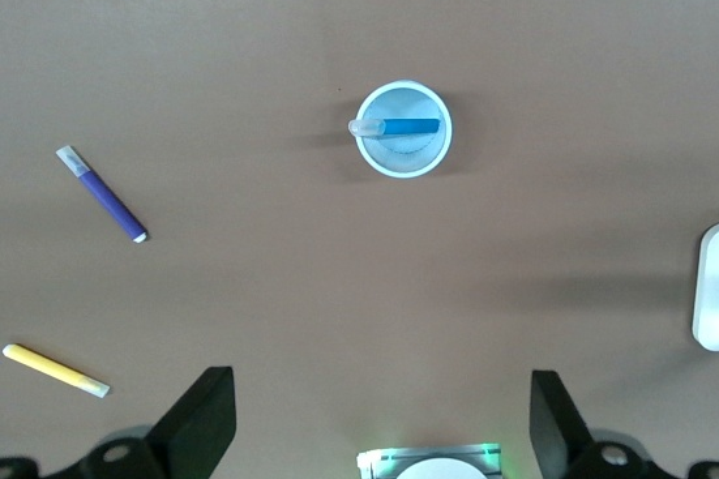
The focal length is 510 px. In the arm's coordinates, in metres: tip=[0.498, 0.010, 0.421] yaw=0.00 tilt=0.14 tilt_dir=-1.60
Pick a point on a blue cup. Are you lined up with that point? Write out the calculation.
Blue cup: pixel (406, 158)
Where the gripper would land: (407, 174)
Error right in the picture ≈ -0.002 m
Error up in the picture ≈ 0.005 m
Picture right, in the arm's axes = (cos(yaw), sin(yaw)) = (cos(0.00), sin(0.00)) = (1.000, 0.000)
Picture up, in the arm's axes = (-sin(yaw), cos(yaw)) = (0.000, 1.000)
Move = error right × picture right + error up × picture up = -0.002 × (1.000, 0.000) + 0.005 × (0.000, 1.000) = (-0.002, 0.005) m
Target = tip + move = (0.498, 0.010) + (-0.002, 0.005) = (0.496, 0.015) m
Distance to move = √((-0.002)² + 0.005²) = 0.005 m
Lined up (within 0.02 m)? 0.005 < 0.02, so yes
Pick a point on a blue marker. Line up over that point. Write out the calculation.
Blue marker: pixel (406, 128)
Where the gripper would land: (407, 174)
Error right in the picture ≈ -0.001 m
Error up in the picture ≈ 0.038 m
Picture right, in the arm's axes = (cos(yaw), sin(yaw)) = (cos(0.00), sin(0.00)) = (1.000, 0.000)
Picture up, in the arm's axes = (-sin(yaw), cos(yaw)) = (0.000, 1.000)
Move = error right × picture right + error up × picture up = -0.001 × (1.000, 0.000) + 0.038 × (0.000, 1.000) = (-0.001, 0.038) m
Target = tip + move = (0.498, 0.010) + (-0.001, 0.038) = (0.497, 0.048) m
Distance to move = √((-0.001)² + 0.038²) = 0.038 m
Lined up already (within 0.02 m)? 0.038 ≥ 0.02, so no
